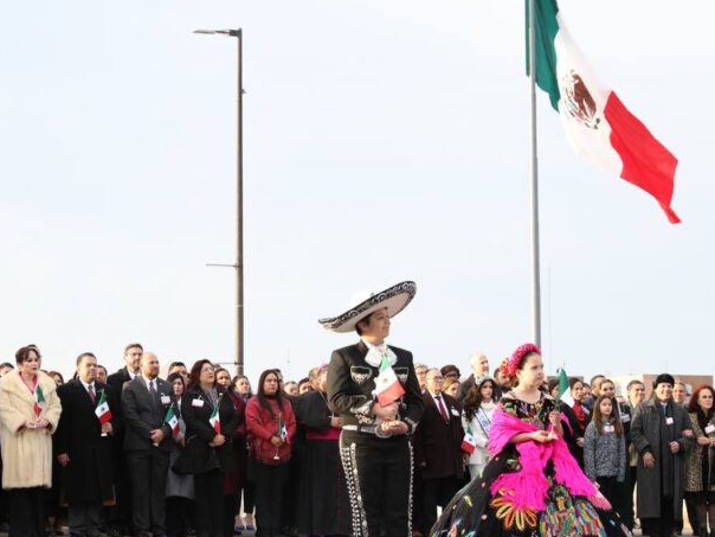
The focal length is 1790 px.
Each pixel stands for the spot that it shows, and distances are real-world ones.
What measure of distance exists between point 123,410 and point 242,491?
3.07m

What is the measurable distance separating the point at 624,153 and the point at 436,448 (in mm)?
5422

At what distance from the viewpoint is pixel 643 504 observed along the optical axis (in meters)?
21.4

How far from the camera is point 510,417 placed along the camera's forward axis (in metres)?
13.1

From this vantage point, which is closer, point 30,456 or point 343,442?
point 343,442

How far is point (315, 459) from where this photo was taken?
70.9 feet

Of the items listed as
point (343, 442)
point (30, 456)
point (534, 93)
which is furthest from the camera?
point (534, 93)

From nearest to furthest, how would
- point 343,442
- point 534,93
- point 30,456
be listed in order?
point 343,442 < point 30,456 < point 534,93

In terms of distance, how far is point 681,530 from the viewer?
900 inches

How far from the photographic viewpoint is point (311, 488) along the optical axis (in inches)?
846

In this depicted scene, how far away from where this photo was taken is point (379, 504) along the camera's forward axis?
41.8ft

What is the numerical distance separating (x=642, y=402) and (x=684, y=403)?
0.85 metres

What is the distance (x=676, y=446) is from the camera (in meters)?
21.6

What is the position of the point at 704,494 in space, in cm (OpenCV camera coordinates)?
(426, 278, 2197)

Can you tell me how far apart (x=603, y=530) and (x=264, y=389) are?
29.5 feet

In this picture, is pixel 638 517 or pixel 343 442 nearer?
pixel 343 442

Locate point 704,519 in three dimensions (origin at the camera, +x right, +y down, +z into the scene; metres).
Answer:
(4.25, 3.07, 21.88)

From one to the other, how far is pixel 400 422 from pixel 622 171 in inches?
474

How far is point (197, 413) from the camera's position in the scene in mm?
20641

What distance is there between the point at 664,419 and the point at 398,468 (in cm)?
973

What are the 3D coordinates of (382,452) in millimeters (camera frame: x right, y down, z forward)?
(182, 1310, 12766)

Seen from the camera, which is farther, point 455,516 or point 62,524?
point 62,524

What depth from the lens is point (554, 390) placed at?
16185mm
